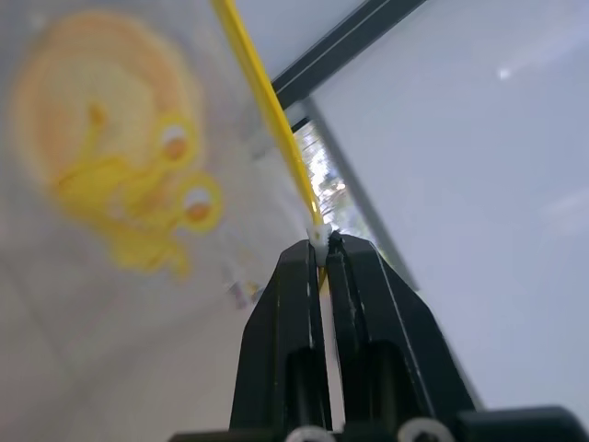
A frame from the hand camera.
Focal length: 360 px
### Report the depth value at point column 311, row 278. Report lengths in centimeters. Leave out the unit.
7.8

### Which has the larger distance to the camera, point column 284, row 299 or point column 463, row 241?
point column 463, row 241

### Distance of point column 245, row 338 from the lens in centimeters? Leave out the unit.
6.9

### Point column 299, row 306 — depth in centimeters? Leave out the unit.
6.9

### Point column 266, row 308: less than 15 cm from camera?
Yes.

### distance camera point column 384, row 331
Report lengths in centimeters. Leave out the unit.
6.3

